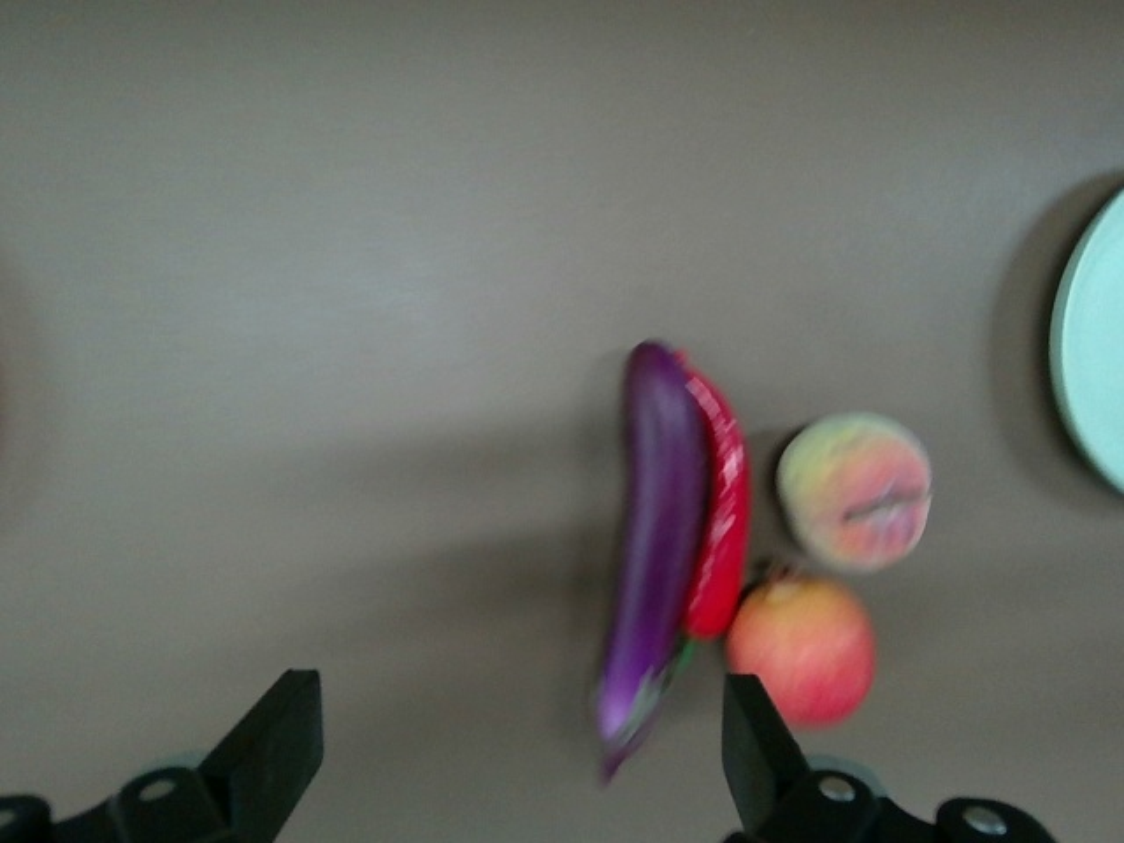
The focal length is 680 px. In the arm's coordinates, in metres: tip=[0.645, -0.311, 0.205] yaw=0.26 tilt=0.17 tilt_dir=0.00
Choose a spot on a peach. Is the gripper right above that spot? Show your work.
Peach: at (852, 473)
Where the gripper would land: (483, 491)
Offset right in the image: about 0.188 m
Offset up in the image: about 0.011 m
Image right, in the arm's axes = (cos(yaw), sin(yaw)) = (cos(0.26), sin(0.26)) = (0.966, 0.257)
Image up, in the arm's axes = (-sin(yaw), cos(yaw)) = (-0.257, 0.966)
Move = offset right * image right + offset up * image up = 0.188 * (0.966, 0.257) + 0.011 * (-0.257, 0.966) = (0.179, 0.059) m
Goal = tip + move = (0.645, -0.311) + (0.179, 0.059) = (0.824, -0.252) m
Length of the move = sqrt(0.179^2 + 0.059^2) = 0.188 m
Lined up (within 0.02 m)? 0.188 >= 0.02, so no
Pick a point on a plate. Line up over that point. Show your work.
Plate: at (1086, 325)
Where the gripper would land: (483, 491)
Offset right in the image: about 0.370 m
Offset up in the image: about 0.086 m
Image right, in the arm's axes = (cos(yaw), sin(yaw)) = (cos(0.26), sin(0.26)) = (0.966, 0.257)
Image up, in the arm's axes = (-sin(yaw), cos(yaw)) = (-0.257, 0.966)
Move = offset right * image right + offset up * image up = 0.370 * (0.966, 0.257) + 0.086 * (-0.257, 0.966) = (0.335, 0.178) m
Goal = tip + move = (0.645, -0.311) + (0.335, 0.178) = (0.980, -0.133) m
Length of the move = sqrt(0.335^2 + 0.178^2) = 0.379 m
Lined up before moving (within 0.02 m)? 0.379 >= 0.02, so no
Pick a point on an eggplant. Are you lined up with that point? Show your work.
Eggplant: at (664, 434)
Where the gripper would land: (483, 491)
Offset right in the image: about 0.092 m
Offset up in the image: about 0.032 m
Image right, in the arm's axes = (cos(yaw), sin(yaw)) = (cos(0.26), sin(0.26)) = (0.966, 0.257)
Image up, in the arm's axes = (-sin(yaw), cos(yaw)) = (-0.257, 0.966)
Move = offset right * image right + offset up * image up = 0.092 * (0.966, 0.257) + 0.032 * (-0.257, 0.966) = (0.081, 0.055) m
Goal = tip + move = (0.645, -0.311) + (0.081, 0.055) = (0.726, -0.256) m
Length of the move = sqrt(0.081^2 + 0.055^2) = 0.098 m
Lined up (within 0.02 m)? 0.098 >= 0.02, so no
